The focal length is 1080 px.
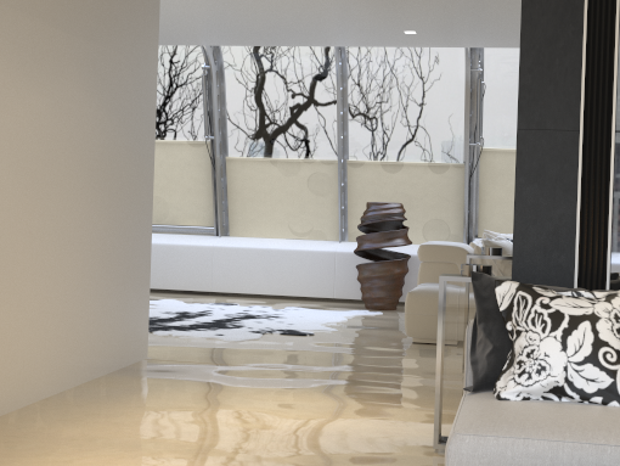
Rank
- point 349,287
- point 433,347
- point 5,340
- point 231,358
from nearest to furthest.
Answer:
point 5,340 < point 231,358 < point 433,347 < point 349,287

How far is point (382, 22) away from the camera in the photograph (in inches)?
393

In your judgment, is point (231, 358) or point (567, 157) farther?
point (231, 358)

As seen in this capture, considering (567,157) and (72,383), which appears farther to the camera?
(72,383)

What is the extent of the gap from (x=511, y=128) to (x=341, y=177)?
211 centimetres

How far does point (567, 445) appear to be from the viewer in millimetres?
3764

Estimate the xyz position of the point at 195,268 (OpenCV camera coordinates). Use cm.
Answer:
(-142, 43, 1337)

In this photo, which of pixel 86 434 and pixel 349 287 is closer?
pixel 86 434

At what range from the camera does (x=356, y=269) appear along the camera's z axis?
42.6 ft

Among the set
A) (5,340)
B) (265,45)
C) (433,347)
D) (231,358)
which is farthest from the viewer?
(265,45)

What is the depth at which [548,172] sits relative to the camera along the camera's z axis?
16.7ft

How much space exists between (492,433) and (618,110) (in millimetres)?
1930

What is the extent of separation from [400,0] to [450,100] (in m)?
4.01

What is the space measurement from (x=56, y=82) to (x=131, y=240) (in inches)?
64.8

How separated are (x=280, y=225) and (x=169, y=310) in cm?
268

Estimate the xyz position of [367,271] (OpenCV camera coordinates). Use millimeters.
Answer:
(656, 440, 12264)

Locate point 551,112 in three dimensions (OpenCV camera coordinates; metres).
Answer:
(1.14, -0.57, 5.09)

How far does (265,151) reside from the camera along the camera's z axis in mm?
13427

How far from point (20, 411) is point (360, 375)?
257 centimetres

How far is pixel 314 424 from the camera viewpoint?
5.92 meters

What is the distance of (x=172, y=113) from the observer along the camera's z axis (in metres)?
13.5

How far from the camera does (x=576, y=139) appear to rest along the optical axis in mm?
5070

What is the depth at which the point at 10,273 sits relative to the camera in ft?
19.2
